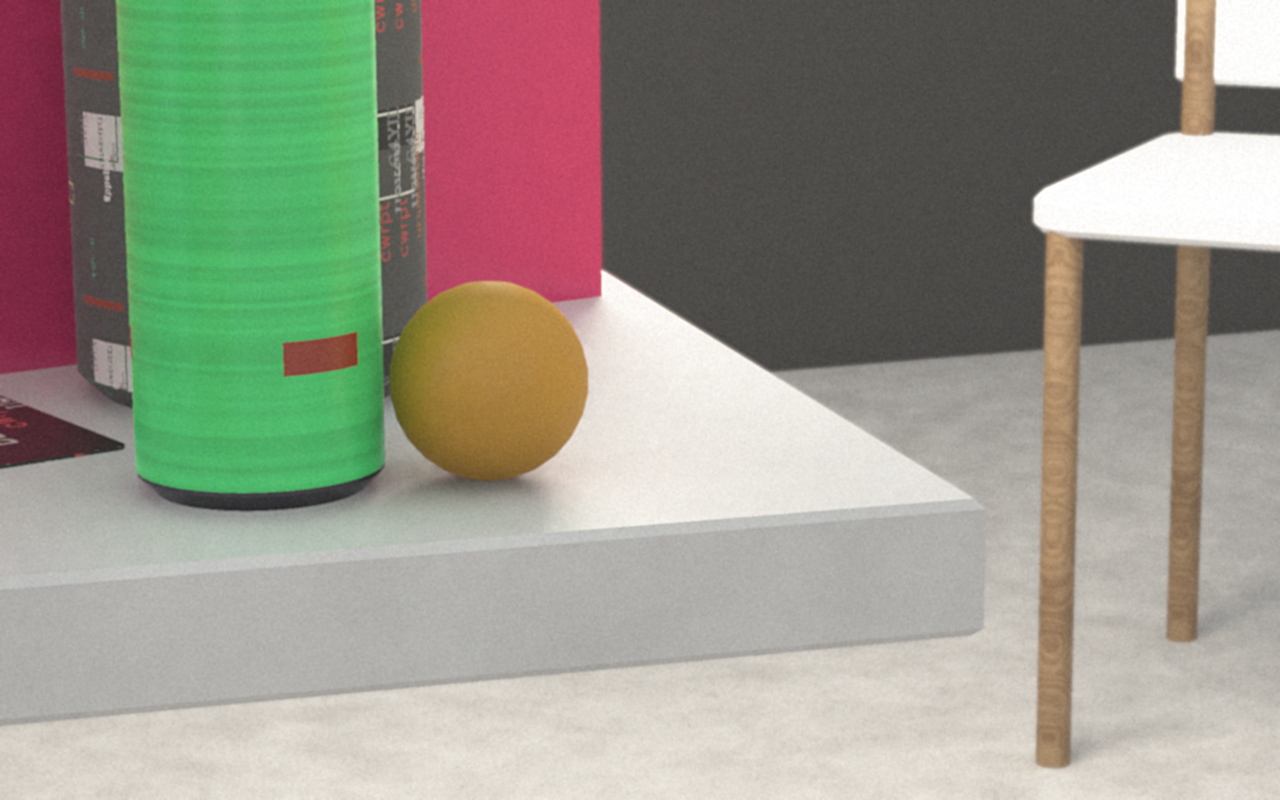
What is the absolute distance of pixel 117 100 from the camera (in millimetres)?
734

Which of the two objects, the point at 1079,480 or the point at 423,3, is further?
the point at 1079,480

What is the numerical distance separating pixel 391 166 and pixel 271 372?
11.2 centimetres

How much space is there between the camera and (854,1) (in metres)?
3.98

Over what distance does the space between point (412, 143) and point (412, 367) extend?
10.5cm

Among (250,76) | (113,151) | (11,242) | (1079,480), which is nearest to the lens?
(250,76)

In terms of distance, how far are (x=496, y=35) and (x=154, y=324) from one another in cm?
23.1

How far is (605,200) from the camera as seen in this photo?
3.92 m

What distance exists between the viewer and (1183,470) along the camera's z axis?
284.3 cm

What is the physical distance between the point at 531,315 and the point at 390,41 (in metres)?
0.11

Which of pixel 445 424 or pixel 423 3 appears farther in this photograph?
pixel 423 3

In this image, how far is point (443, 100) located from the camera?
2.811 feet

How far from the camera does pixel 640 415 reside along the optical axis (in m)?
0.75

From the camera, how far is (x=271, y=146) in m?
0.64

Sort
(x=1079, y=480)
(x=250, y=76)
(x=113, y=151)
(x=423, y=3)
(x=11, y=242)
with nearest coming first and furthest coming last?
(x=250, y=76) < (x=113, y=151) < (x=11, y=242) < (x=423, y=3) < (x=1079, y=480)

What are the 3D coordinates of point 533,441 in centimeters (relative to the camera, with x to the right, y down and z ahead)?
(-2.2, 0.9, 67.0)

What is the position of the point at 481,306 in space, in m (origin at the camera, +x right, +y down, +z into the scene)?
(-0.033, -0.020, 0.669)

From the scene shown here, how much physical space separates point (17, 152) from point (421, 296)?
0.359ft

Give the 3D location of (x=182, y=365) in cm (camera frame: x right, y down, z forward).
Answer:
(-9.4, -0.7, 65.4)

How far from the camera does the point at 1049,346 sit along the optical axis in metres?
2.47

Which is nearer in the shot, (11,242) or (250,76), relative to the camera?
(250,76)

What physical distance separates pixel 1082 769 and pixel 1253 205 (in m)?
0.47

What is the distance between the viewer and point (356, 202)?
657 millimetres
